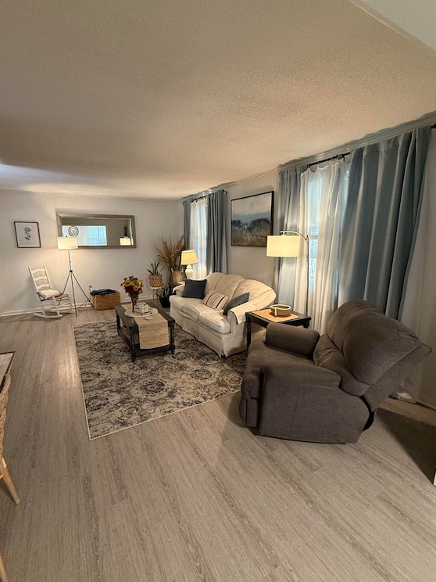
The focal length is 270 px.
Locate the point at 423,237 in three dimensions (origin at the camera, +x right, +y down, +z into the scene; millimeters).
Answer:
(1691, -438, 2313)

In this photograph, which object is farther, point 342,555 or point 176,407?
point 176,407

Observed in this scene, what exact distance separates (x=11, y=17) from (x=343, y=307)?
2785 millimetres

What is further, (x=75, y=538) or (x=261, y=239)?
(x=261, y=239)

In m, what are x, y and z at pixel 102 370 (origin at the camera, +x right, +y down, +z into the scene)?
(-1.33, 0.91, 3.04)

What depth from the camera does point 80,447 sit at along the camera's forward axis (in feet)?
6.36

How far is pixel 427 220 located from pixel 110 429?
3099 mm

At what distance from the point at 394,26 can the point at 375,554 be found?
7.14 feet

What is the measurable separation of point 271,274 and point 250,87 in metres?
2.57

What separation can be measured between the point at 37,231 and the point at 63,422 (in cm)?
440

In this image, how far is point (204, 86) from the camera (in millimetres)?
1651

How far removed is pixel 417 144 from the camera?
226cm

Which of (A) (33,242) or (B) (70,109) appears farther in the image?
(A) (33,242)

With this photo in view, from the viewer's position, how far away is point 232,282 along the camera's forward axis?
13.9 feet

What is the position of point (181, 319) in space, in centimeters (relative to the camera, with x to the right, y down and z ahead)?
(-62, 48, 451)

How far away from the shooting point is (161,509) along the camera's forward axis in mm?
1493

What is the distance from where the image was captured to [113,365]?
10.3 feet

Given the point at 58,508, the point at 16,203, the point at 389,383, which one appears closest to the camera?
the point at 58,508

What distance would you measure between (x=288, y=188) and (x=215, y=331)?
6.66 feet

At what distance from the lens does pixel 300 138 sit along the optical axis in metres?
2.60

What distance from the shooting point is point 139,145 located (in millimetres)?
2646

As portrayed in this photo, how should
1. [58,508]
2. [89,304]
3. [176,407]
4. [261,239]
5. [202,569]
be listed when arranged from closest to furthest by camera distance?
[202,569] < [58,508] < [176,407] < [261,239] < [89,304]

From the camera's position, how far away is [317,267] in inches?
127
